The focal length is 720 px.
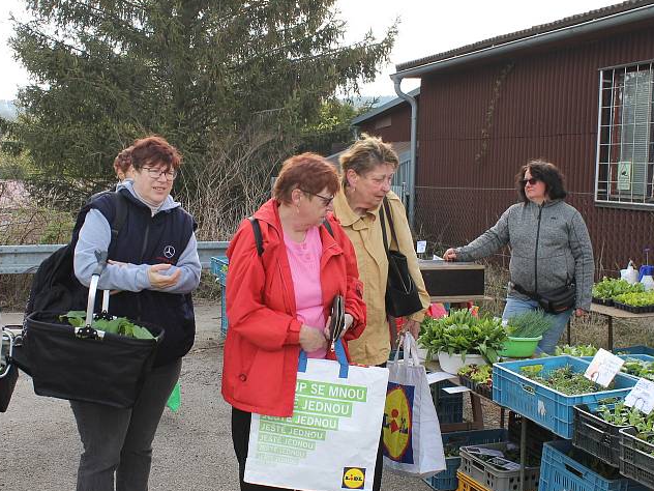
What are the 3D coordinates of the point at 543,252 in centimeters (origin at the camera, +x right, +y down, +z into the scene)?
(157, 5, 527)

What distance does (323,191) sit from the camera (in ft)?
9.68

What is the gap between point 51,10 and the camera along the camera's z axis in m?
15.6

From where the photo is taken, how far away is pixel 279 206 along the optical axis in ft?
10.1

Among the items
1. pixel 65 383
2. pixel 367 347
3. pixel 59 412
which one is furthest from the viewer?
pixel 59 412

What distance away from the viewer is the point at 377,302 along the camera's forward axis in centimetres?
361

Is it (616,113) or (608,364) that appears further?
(616,113)

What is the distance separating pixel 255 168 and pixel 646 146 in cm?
810

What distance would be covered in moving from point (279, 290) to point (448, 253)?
2891 millimetres

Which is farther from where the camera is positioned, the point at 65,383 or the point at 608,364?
the point at 608,364

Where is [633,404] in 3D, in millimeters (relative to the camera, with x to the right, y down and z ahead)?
(1456, 754, 3488)

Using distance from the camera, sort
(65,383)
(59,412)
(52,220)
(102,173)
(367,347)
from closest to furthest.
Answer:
1. (65,383)
2. (367,347)
3. (59,412)
4. (52,220)
5. (102,173)

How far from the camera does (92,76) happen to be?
15185mm

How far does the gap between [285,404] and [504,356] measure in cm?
227

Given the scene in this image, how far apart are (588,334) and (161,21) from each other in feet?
36.0

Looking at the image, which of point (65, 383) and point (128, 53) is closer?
point (65, 383)

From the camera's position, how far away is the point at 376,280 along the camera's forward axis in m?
3.63

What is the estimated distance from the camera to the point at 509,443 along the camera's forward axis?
15.2ft

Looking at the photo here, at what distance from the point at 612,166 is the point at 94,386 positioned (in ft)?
30.5

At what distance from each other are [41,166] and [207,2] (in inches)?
205

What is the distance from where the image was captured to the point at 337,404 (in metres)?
2.82

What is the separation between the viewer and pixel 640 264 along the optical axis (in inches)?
385

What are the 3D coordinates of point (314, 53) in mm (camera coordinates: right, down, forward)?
(-303, -4473, 16703)
